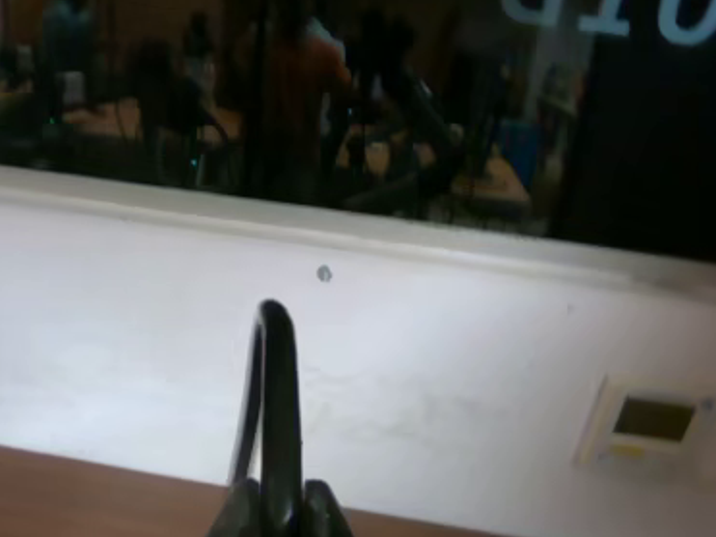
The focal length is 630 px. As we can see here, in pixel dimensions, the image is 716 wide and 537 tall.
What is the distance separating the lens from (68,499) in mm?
760

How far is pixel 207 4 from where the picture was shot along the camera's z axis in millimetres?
667

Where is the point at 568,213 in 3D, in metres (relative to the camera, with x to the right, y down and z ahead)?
(0.236, -0.062, 0.747)

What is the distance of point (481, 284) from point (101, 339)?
46.5 cm

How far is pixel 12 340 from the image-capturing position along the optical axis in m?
0.758

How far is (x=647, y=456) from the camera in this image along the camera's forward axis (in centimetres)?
79.2

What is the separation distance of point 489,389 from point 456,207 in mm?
221

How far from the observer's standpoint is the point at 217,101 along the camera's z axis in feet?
2.309

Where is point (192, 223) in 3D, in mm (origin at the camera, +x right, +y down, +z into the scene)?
(-190, -51, 700)

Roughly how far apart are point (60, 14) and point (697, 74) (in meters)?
0.684

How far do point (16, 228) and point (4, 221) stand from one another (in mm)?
16

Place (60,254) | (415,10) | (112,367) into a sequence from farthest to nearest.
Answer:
1. (112,367)
2. (60,254)
3. (415,10)

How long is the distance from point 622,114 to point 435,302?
280mm

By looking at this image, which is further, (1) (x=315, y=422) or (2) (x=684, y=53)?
(1) (x=315, y=422)

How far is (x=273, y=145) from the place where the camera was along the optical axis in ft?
2.367

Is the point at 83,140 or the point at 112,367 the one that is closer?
the point at 83,140

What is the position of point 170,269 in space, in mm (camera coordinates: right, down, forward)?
(-222, 1, 721)

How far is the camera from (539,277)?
720mm

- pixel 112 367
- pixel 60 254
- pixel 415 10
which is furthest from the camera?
pixel 112 367

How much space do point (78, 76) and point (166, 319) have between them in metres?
0.302

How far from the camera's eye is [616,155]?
28.48 inches

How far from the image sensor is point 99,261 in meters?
0.717

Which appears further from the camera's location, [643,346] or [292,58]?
[643,346]
